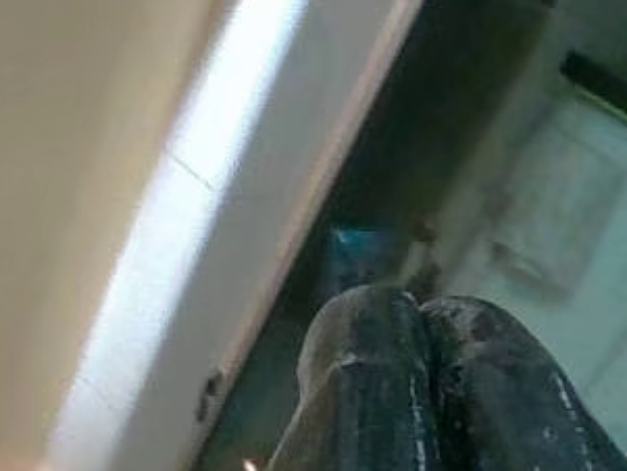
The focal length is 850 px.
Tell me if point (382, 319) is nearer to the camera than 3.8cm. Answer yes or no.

no

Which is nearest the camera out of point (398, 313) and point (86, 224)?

point (398, 313)

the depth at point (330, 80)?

approx. 79.0cm

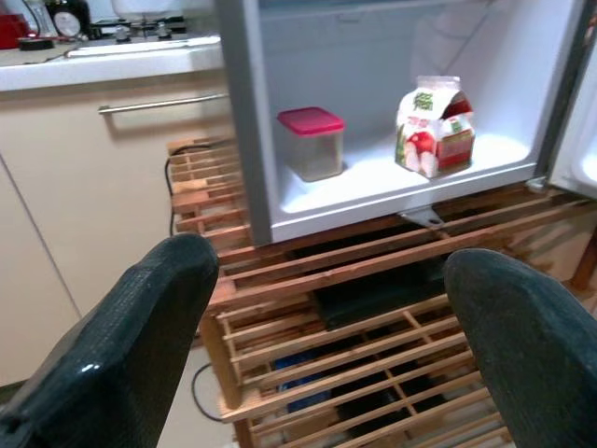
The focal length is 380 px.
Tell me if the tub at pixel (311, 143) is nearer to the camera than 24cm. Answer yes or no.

no

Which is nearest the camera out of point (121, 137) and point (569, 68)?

point (569, 68)

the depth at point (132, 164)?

approx. 71.9cm

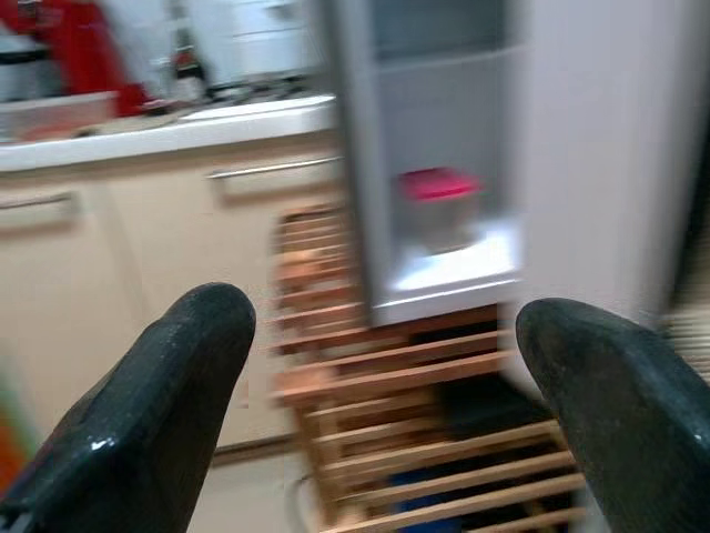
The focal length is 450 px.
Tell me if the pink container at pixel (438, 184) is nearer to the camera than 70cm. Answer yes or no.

yes

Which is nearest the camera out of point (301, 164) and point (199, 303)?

point (199, 303)

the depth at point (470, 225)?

approx. 44.9cm

